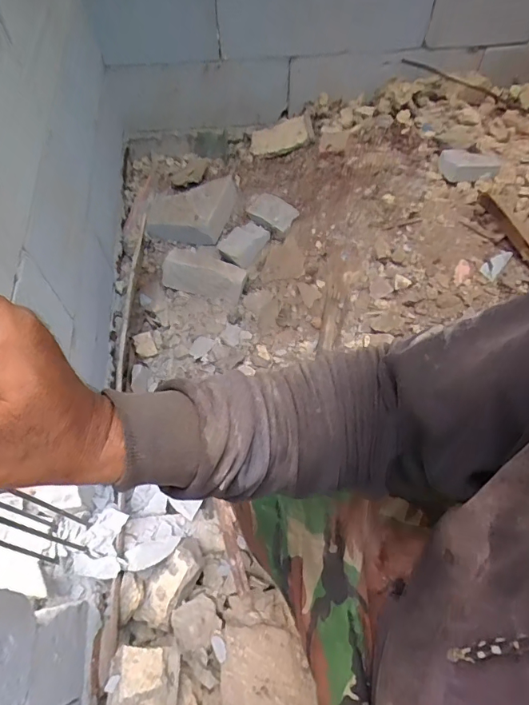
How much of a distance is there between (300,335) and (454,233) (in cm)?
45.6

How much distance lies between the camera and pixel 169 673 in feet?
2.090

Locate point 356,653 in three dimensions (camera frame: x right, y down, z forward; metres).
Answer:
(0.085, 0.277, 0.412)

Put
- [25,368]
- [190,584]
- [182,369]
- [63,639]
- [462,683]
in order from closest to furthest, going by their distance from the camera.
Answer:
1. [25,368]
2. [462,683]
3. [63,639]
4. [190,584]
5. [182,369]

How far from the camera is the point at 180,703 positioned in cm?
67.7

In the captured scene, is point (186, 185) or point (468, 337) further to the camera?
point (186, 185)

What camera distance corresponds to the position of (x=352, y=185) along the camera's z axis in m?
1.149

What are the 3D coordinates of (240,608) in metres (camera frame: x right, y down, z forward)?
(-0.041, 0.444, 0.775)

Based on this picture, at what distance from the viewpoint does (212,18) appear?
3.661 ft

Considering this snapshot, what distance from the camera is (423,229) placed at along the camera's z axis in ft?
3.585

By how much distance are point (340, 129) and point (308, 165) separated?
208 millimetres

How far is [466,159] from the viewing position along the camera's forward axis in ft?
3.799

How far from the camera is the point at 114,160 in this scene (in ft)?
4.337

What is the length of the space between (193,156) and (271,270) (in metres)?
0.672

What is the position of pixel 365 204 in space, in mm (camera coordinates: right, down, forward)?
(254, -372, 1122)

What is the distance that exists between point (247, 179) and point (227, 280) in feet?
1.313

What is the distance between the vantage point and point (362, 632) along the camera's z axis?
0.425m

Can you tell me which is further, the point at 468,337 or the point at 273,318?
the point at 273,318

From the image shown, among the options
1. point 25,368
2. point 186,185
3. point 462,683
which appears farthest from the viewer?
point 186,185

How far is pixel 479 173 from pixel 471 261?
251mm

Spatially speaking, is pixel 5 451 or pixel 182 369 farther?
pixel 182 369

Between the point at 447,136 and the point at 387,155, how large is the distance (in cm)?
22.6

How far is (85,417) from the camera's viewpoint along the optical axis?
0.241 m
